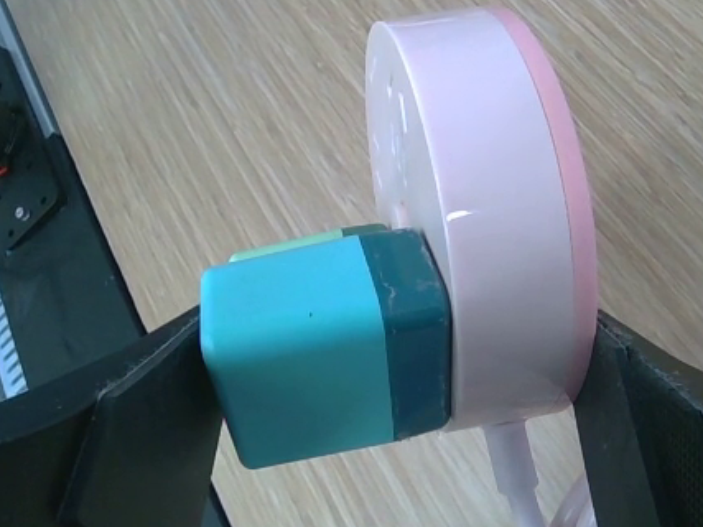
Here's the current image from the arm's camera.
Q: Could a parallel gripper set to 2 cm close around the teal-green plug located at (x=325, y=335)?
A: No
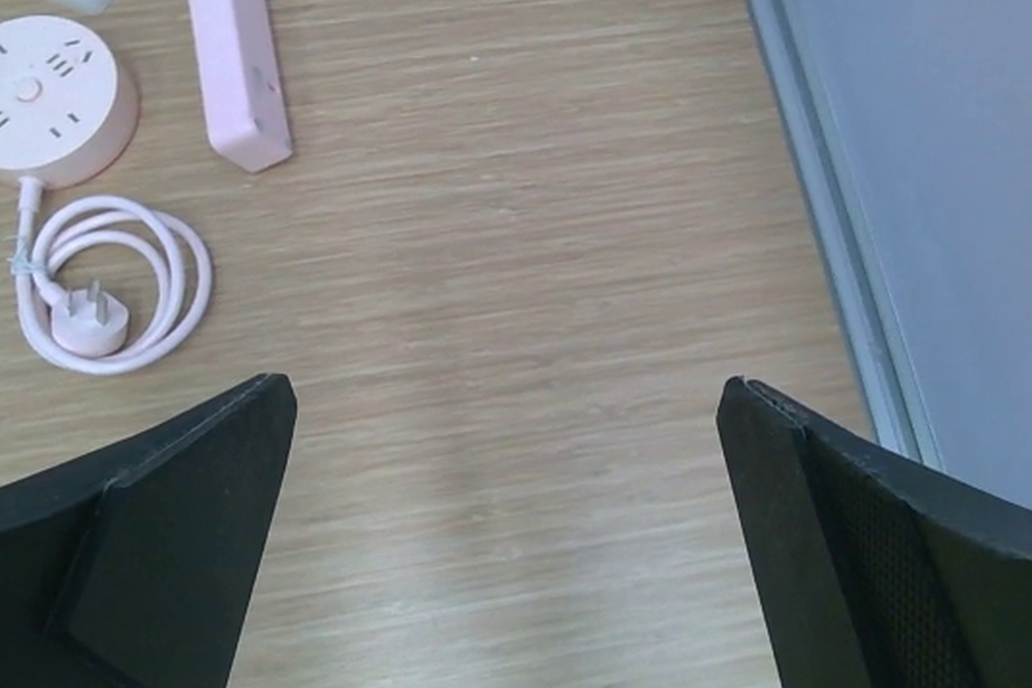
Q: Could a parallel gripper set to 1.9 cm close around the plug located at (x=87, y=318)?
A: No
